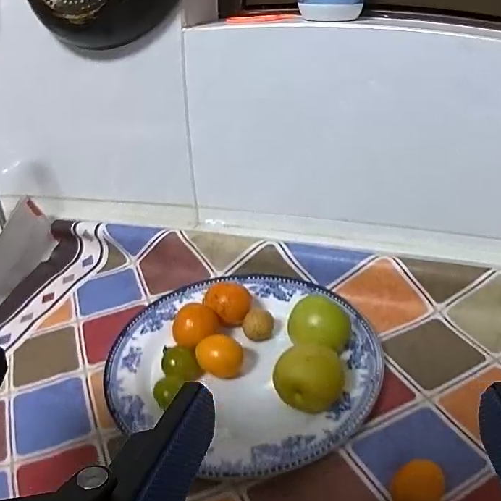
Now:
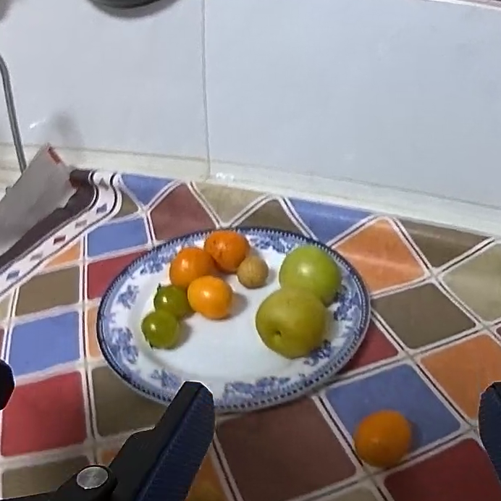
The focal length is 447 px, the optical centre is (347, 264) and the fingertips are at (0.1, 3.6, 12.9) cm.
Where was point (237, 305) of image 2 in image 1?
[248, 361]
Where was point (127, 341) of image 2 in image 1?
[139, 409]
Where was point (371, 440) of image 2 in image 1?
[405, 490]
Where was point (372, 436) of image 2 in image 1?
[406, 486]
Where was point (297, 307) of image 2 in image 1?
[316, 364]
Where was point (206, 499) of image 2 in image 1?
out of view
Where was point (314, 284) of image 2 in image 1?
[326, 335]
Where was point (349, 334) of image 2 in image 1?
[366, 383]
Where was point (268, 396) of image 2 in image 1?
[298, 457]
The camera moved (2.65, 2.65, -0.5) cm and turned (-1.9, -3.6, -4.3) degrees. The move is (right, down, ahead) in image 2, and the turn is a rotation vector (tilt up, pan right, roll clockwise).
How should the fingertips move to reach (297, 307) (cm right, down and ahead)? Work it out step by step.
In image 1: (316, 364)
Lens distortion: small
Without the rotation = (316, 364) rotated by (1.9, 3.6, 4.3) degrees = (337, 347)
Shift in x = 337 - 297 = 40 px
Pixels from centre = 337 - 347 = -10 px
Depth = (focal length * move right - pixels from centre * move ahead) / shift = (447 * 2.65 - (-10) * (-0.5)) / 40 = (1184.55 - 5) / 40 = 1179.55 / 40 = 29.5 cm
Right of the camera = (x - centre x) * depth / focal length = (297 - 347) * 29.5 / 447 = -3.3 cm
Down from the camera = (y - centre y) * depth / focal length = (307 - 264) * 29.5 / 447 = 2.8 cm
From the fingertips = (right, down, depth) - fingertips = (-3.3, 2.8, 29.5) - (0.1, 3.6, 12.9) = (-3.4, -0.8, 16.6) cm
If I closed now, would that point be between the fingertips? no
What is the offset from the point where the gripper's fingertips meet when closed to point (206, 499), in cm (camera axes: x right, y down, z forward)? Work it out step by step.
In image 1: out of view, so can't triangulate
Depth: about 19.7 cm
Right of the camera: about -7.2 cm
Down from the camera: about 12.0 cm
From the fingertips = (right, down, depth) - fingertips = (-7.2, 12.0, 19.7) - (0.1, 3.6, 12.9) = (-7.3, 8.4, 6.8) cm
If I closed now, would that point be between the fingertips? no
